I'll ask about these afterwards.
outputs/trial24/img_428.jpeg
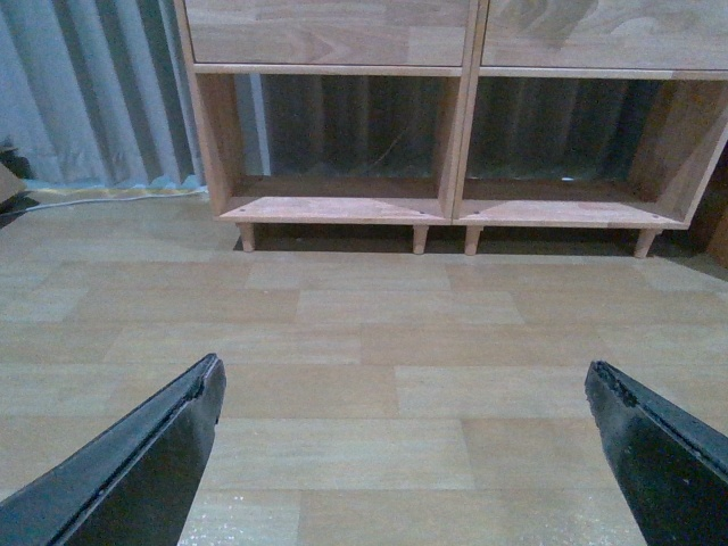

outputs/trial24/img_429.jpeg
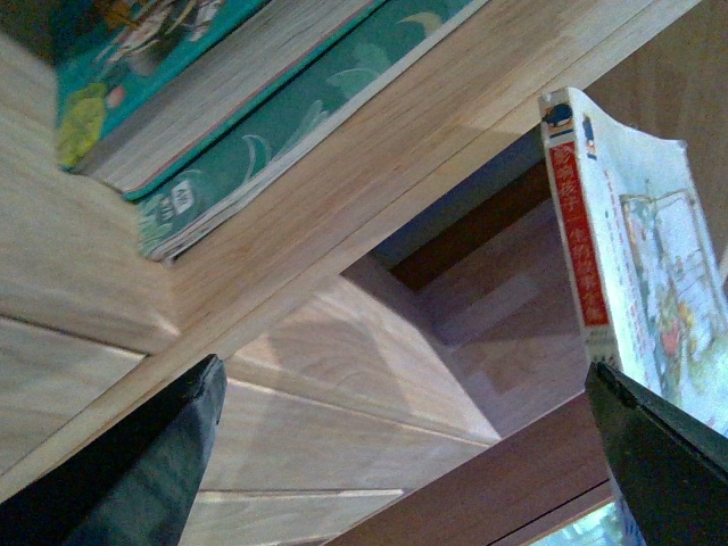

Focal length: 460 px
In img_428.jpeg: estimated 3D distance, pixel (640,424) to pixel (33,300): 48.0 inches.
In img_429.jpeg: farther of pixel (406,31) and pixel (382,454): Pixel (382,454).
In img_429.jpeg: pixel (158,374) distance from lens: 8.5 inches.
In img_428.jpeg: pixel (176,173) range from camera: 61.8 inches.
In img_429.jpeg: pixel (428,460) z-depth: 22.9 inches.
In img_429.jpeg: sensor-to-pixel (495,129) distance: 7.4 inches.
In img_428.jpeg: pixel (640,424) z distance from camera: 3.3 inches.
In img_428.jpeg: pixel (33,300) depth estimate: 39.8 inches.
